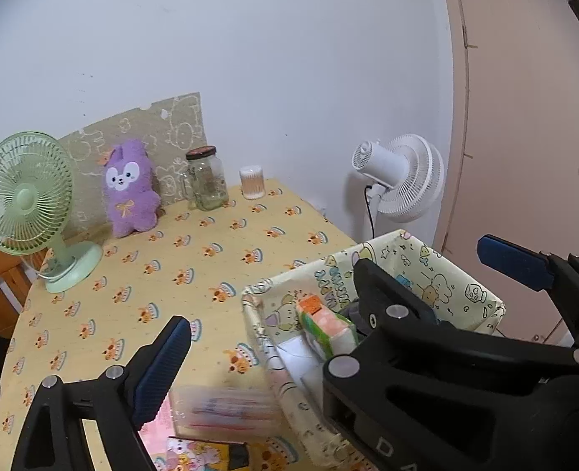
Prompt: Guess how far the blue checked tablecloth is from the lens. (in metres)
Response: no blue checked tablecloth in this image

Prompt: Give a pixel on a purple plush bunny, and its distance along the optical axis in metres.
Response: 130,191, 0.493 m

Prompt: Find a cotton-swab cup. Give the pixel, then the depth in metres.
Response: 253,182, 0.602 m

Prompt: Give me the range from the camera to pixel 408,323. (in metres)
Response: 0.063

